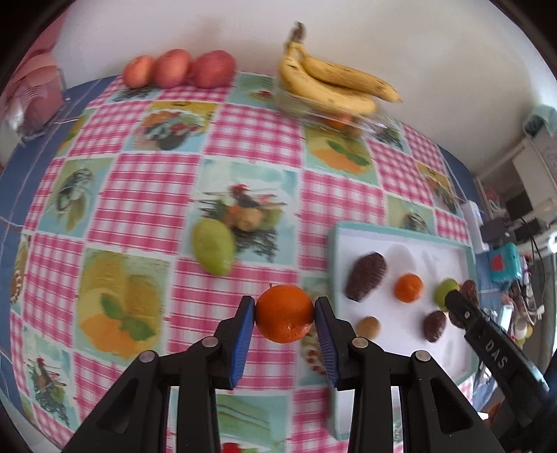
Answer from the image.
Prompt: For a two-finger grasp, how wide is the green fruit located at 213,248?
Response: 4.0 centimetres

